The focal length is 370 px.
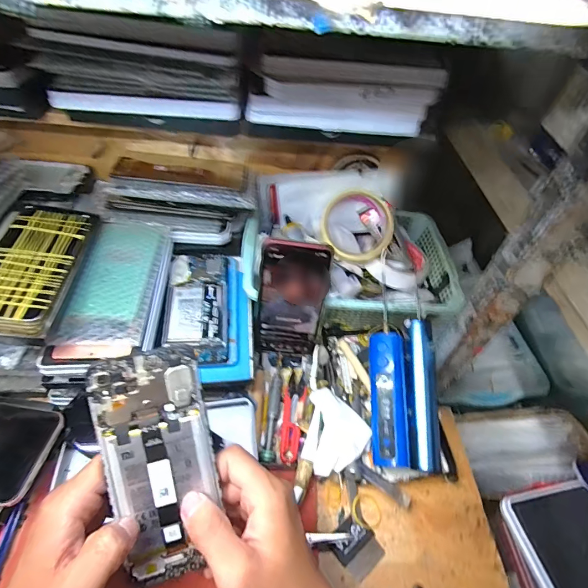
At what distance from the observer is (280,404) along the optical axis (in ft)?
1.333

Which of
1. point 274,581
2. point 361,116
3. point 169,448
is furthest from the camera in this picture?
point 361,116

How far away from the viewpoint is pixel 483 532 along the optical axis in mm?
351

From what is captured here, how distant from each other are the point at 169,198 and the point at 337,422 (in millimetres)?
312

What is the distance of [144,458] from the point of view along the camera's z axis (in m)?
0.256

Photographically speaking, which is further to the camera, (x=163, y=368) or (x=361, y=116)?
(x=361, y=116)

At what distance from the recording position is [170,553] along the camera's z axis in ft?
0.858

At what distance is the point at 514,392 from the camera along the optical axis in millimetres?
563

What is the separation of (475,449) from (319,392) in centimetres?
24.6

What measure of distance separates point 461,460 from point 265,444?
0.209 meters

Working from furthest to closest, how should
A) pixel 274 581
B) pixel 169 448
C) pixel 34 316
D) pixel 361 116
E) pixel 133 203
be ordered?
pixel 133 203 > pixel 361 116 > pixel 34 316 > pixel 169 448 > pixel 274 581

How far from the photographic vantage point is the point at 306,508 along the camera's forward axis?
1.130 feet

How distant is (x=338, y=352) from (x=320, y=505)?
0.173m

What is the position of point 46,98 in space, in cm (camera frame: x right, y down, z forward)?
(-23.4, -18.6, 35.1)

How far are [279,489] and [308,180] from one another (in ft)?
1.259

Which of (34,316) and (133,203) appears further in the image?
(133,203)

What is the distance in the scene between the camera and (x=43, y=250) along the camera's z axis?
38.6 centimetres

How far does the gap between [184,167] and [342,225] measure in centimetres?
22.5

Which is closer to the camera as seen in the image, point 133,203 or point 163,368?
point 163,368

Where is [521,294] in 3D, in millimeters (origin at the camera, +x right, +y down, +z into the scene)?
(189, 0, 307)

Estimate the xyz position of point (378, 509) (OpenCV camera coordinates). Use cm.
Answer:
(8.1, 20.7, 35.5)

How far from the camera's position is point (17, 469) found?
317 mm

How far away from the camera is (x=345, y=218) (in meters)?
0.531
